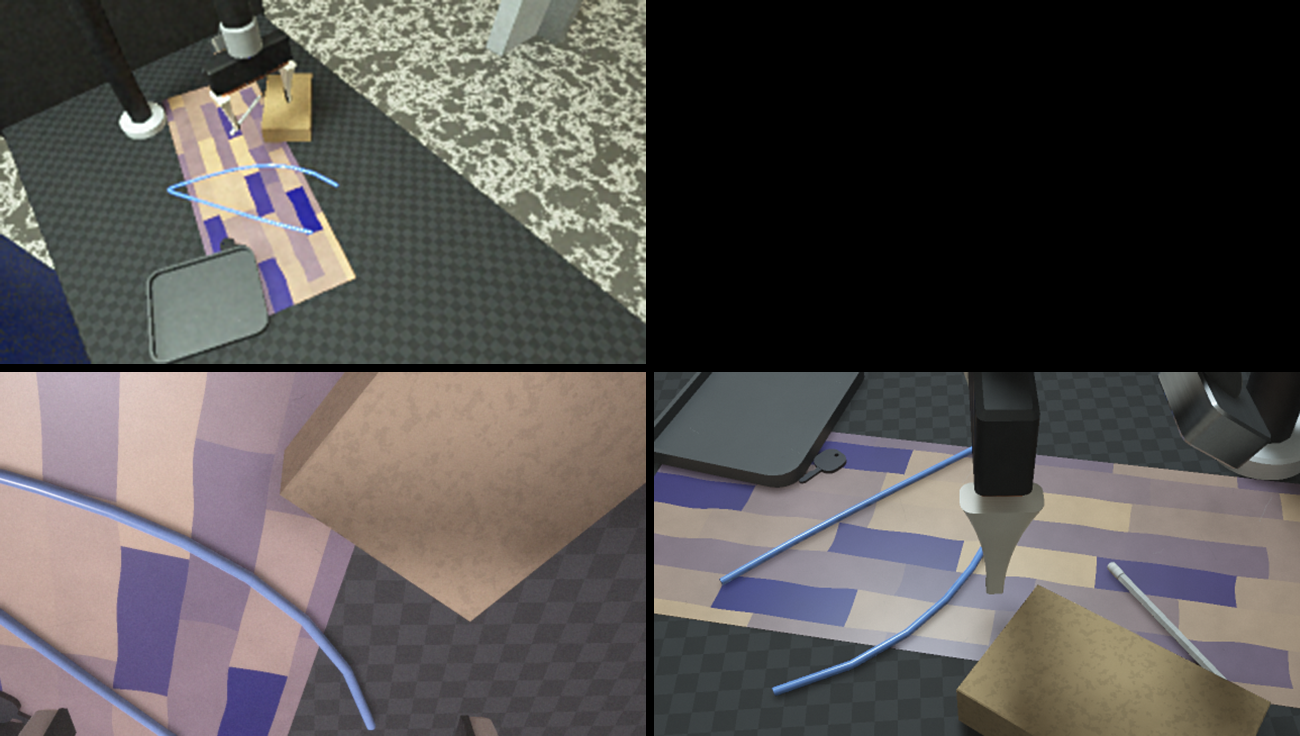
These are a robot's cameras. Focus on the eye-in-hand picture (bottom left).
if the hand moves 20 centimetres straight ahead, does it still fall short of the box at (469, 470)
No
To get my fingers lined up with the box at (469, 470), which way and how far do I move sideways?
Right: 6.3 centimetres
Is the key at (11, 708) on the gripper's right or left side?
Left
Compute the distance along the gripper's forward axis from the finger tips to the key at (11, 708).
Roughly 10.2 centimetres
